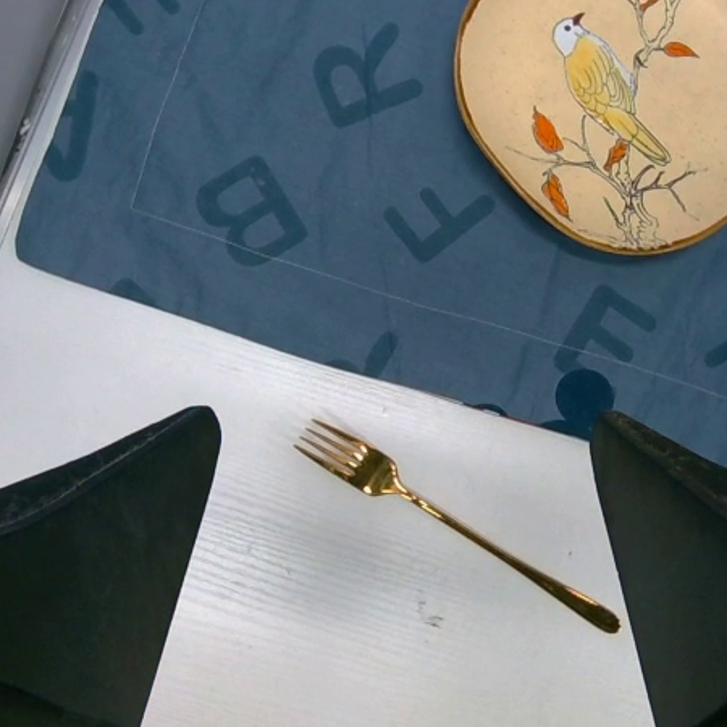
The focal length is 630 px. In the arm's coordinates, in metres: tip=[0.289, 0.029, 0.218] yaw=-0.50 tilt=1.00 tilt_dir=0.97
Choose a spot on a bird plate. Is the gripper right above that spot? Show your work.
Bird plate: at (626, 84)
Where the gripper would land: (364, 418)
Offset right in the image ≈ 0.150 m
Offset up in the image ≈ 0.196 m
Image right, in the arm's axes = (cos(yaw), sin(yaw)) = (cos(-0.50), sin(-0.50)) = (0.878, -0.479)
Image up, in the arm's axes = (-sin(yaw), cos(yaw)) = (0.479, 0.878)
Move = offset right · image right + offset up · image up = 0.150 · (0.878, -0.479) + 0.196 · (0.479, 0.878) = (0.226, 0.100) m
New position = tip + move = (0.289, 0.029) + (0.226, 0.100) = (0.515, 0.129) m
Length of the move = √(0.226² + 0.100²) = 0.247 m
Lined up (within 0.02 m)? 0.247 ≥ 0.02, so no
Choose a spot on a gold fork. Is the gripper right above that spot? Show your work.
Gold fork: at (343, 453)
Where the gripper would land: (364, 418)
Offset right in the image ≈ -0.011 m
Offset up in the image ≈ -0.019 m
Image right, in the arm's axes = (cos(yaw), sin(yaw)) = (cos(-0.50), sin(-0.50)) = (0.878, -0.479)
Image up, in the arm's axes = (-sin(yaw), cos(yaw)) = (0.479, 0.878)
Move = offset right · image right + offset up · image up = -0.011 · (0.878, -0.479) + (-0.019) · (0.479, 0.878) = (-0.019, -0.011) m
New position = tip + move = (0.289, 0.029) + (-0.019, -0.011) = (0.270, 0.018) m
Length of the move = √((-0.019)² + (-0.011)²) = 0.022 m
Lined up (within 0.02 m)? 0.022 ≥ 0.02, so no
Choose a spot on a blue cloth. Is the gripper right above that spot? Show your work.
Blue cloth: at (264, 173)
Where the gripper would land: (364, 418)
Offset right in the image ≈ -0.058 m
Offset up in the image ≈ 0.135 m
Image right, in the arm's axes = (cos(yaw), sin(yaw)) = (cos(-0.50), sin(-0.50)) = (0.878, -0.479)
Image up, in the arm's axes = (-sin(yaw), cos(yaw)) = (0.479, 0.878)
Move = offset right · image right + offset up · image up = -0.058 · (0.878, -0.479) + 0.135 · (0.479, 0.878) = (0.014, 0.146) m
New position = tip + move = (0.289, 0.029) + (0.014, 0.146) = (0.303, 0.175) m
Length of the move = √(0.014² + 0.146²) = 0.147 m
Lined up (within 0.02 m)? 0.147 ≥ 0.02, so no
